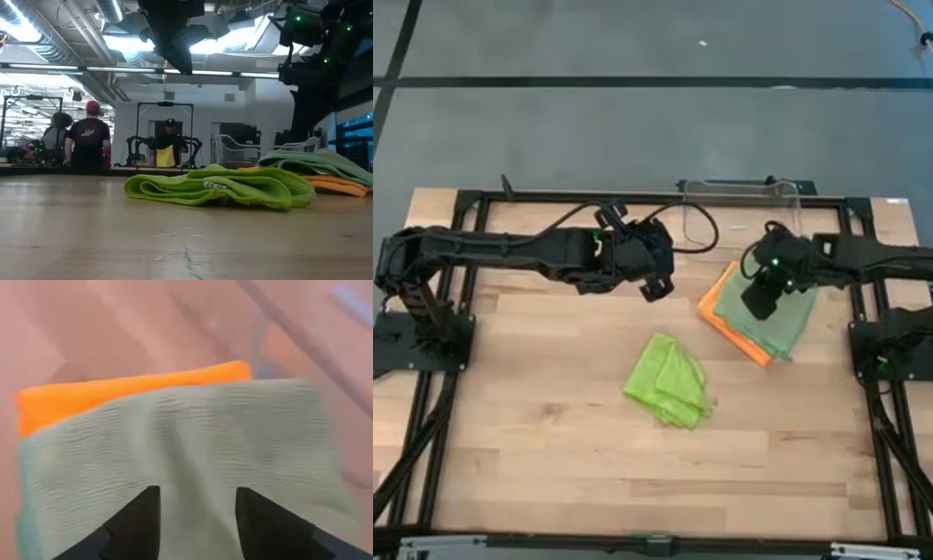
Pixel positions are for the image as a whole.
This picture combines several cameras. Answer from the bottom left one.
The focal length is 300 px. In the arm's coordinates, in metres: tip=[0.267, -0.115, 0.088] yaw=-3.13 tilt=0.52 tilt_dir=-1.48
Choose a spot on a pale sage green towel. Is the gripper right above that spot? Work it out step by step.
Pale sage green towel: at (186, 457)
Where the gripper would land: (200, 496)
Error right in the image ≈ -0.008 m
Error up in the image ≈ 0.019 m
Image right, in the arm's axes = (cos(yaw), sin(yaw)) = (cos(-3.13), sin(-3.13)) = (-1.000, -0.012)
Image up, in the arm's axes = (-sin(yaw), cos(yaw)) = (0.012, -1.000)
Move = error right × image right + error up × image up = -0.008 × (-1.000, -0.012) + 0.019 × (0.012, -1.000) = (0.008, -0.019) m
New position = tip + move = (0.267, -0.115) + (0.008, -0.019) = (0.275, -0.134) m
Length of the move = √(0.008² + (-0.019)²) = 0.021 m
Lined up (within 0.02 m)? 0.021 ≥ 0.02, so no
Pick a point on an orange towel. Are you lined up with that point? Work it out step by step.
Orange towel: at (119, 386)
Where the gripper would land: (200, 496)
Error right in the image ≈ -0.047 m
Error up in the image ≈ 0.066 m
Image right, in the arm's axes = (cos(yaw), sin(yaw)) = (cos(-3.13), sin(-3.13)) = (-1.000, -0.012)
Image up, in the arm's axes = (-sin(yaw), cos(yaw)) = (0.012, -1.000)
Move = error right × image right + error up × image up = -0.047 × (-1.000, -0.012) + 0.066 × (0.012, -1.000) = (0.048, -0.065) m
New position = tip + move = (0.267, -0.115) + (0.048, -0.065) = (0.315, -0.180) m
Length of the move = √(0.048² + (-0.065)²) = 0.081 m
Lined up (within 0.02 m)? 0.081 ≥ 0.02, so no
